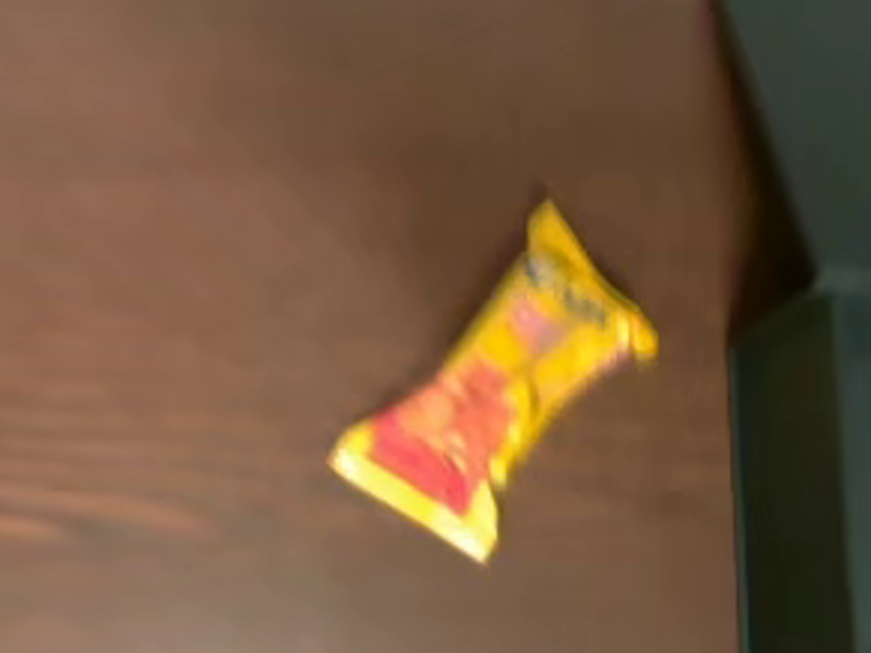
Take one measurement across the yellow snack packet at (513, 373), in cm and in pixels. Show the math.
Actual size ≈ 11.1 cm
Edge pixels: (401, 512), (598, 271)
Size in pixels = sqrt((598 - 401)^2 + (512 - 271)^2) = 311 px
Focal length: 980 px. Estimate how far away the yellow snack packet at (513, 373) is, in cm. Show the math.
Distance from the camera = focal length * actual size / size in pixels = 980 * 11.1 / 311 = 35.0 cm
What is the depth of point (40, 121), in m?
0.385
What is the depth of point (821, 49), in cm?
38.3
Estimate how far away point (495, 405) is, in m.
0.338
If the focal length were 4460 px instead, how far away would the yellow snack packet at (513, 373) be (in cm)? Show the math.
Distance from the camera = focal length * actual size / size in pixels = 4460 * 11.1 / 311 = 159.2 cm
